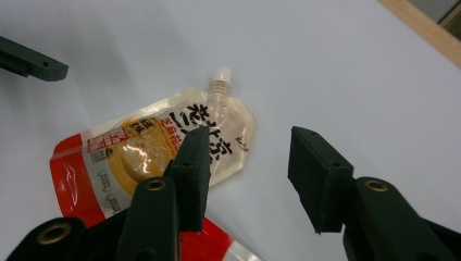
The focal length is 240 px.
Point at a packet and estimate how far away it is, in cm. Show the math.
Position in the image: (121, 153)
Edges: (57, 199), (248, 111)
Apparent size = √((248 - 57)² + (199 - 111)²) = 210 px
True size ≈ 16.1 cm
Depth = focal length · true size / apparent size = 240 · 16.1 / 210 = 18.4 cm
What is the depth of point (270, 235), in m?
0.18
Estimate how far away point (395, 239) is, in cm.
4.9
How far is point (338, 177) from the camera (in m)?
0.07
